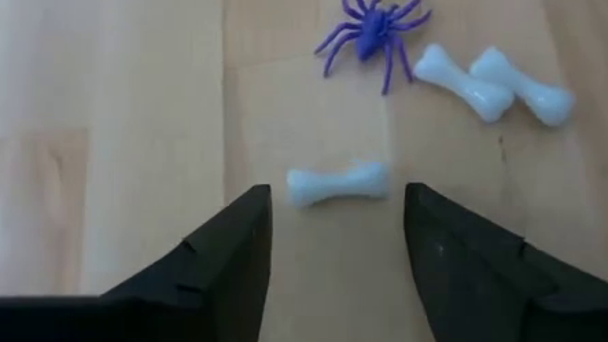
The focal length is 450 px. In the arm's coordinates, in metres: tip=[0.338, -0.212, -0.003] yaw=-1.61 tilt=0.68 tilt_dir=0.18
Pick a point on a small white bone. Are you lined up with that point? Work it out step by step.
Small white bone: at (336, 181)
Going straight down, the gripper lands at: (340, 206)
Gap right in the picture ≈ -0.001 m
Gap up in the picture ≈ 0.006 m
Picture right, in the arm's axes = (cos(yaw), sin(yaw)) = (cos(-1.61), sin(-1.61)) = (-0.039, -0.999)
Picture up, in the arm's axes = (-sin(yaw), cos(yaw)) = (0.999, -0.039)
Move = gap right × picture right + gap up × picture up = -0.001 × (-0.039, -0.999) + 0.006 × (0.999, -0.039) = (0.006, 0.001) m
Target = tip + move = (0.338, -0.212) + (0.006, 0.001) = (0.344, -0.211) m
Distance to move = √(0.006² + 0.001²) = 0.006 m
Lined up (within 0.02 m)? 0.006 < 0.02, so yes
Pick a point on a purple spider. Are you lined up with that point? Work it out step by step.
Purple spider: at (372, 29)
Going straight down, the gripper lands at: (340, 206)
Gap right in the picture ≈ 0.010 m
Gap up in the picture ≈ 0.046 m
Picture right, in the arm's axes = (cos(yaw), sin(yaw)) = (cos(-1.61), sin(-1.61)) = (-0.039, -0.999)
Picture up, in the arm's axes = (-sin(yaw), cos(yaw)) = (0.999, -0.039)
Move = gap right × picture right + gap up × picture up = 0.010 × (-0.039, -0.999) + 0.046 × (0.999, -0.039) = (0.046, -0.012) m
Target = tip + move = (0.338, -0.212) + (0.046, -0.012) = (0.384, -0.224) m
Distance to move = √(0.046² + (-0.012)²) = 0.048 m
Lined up (within 0.02 m)? 0.048 ≥ 0.02, so no
